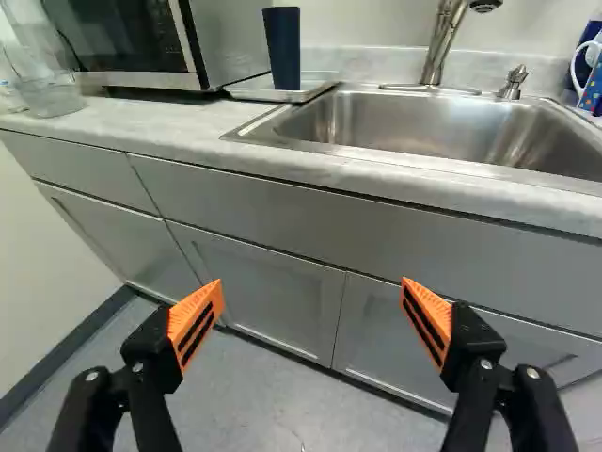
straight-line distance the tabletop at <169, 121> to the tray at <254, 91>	20.7 cm
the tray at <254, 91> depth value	53.4 cm
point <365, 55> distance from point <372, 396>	114.2 cm
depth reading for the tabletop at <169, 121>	44.6 cm
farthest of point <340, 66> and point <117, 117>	Point <340, 66>
